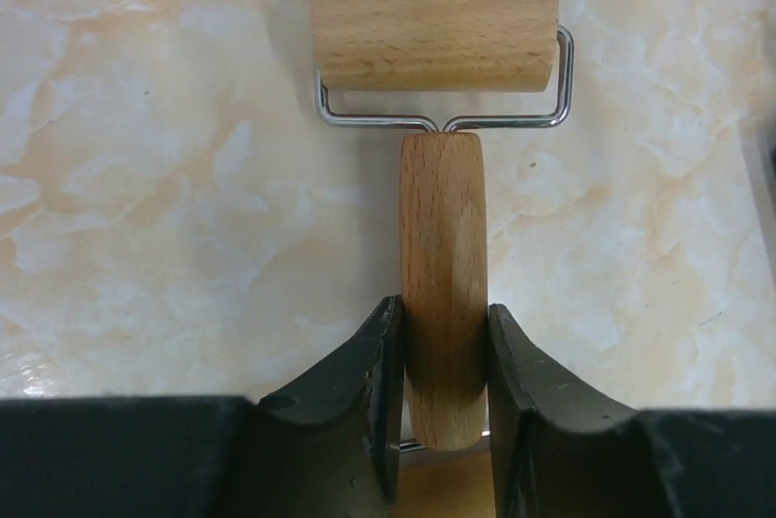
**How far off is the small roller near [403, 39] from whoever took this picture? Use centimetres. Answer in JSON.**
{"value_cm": 12}

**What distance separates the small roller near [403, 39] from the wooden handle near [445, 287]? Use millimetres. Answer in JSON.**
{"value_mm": 64}

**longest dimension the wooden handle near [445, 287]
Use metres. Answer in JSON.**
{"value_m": 0.09}

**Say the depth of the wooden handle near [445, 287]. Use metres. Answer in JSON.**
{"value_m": 0.13}

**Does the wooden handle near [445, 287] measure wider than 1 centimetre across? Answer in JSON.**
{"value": true}

